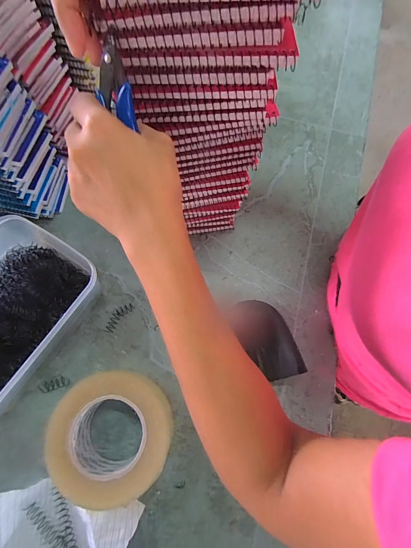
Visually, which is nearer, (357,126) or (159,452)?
(159,452)

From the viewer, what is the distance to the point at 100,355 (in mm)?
367

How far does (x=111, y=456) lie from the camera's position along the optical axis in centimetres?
33.0

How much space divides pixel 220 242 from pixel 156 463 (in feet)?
0.961

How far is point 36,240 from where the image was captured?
0.394 m

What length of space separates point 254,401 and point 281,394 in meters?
0.192

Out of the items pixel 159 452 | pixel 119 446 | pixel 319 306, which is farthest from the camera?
pixel 319 306

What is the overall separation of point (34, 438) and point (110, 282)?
21.5cm

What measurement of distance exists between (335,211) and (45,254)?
45.1 centimetres

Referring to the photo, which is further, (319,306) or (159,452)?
(319,306)

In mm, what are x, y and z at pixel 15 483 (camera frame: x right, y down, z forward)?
(-230, 254, 327)

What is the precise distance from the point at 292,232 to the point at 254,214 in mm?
65

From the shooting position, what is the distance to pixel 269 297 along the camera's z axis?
39.4 cm

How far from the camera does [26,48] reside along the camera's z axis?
33.8 centimetres

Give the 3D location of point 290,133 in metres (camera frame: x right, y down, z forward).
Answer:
(0.156, -0.257, 0.493)

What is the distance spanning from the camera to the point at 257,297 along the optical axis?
1.292 feet

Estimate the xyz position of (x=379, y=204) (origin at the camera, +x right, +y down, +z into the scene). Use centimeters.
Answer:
(14.4, -5.7, 22.4)

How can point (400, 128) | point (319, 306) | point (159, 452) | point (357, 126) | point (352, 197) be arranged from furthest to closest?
point (400, 128) → point (357, 126) → point (352, 197) → point (319, 306) → point (159, 452)

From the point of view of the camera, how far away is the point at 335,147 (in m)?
0.487

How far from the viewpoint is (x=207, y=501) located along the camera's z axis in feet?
1.038

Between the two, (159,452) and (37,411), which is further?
(37,411)

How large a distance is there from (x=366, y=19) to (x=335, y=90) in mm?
227

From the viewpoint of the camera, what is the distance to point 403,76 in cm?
174.1
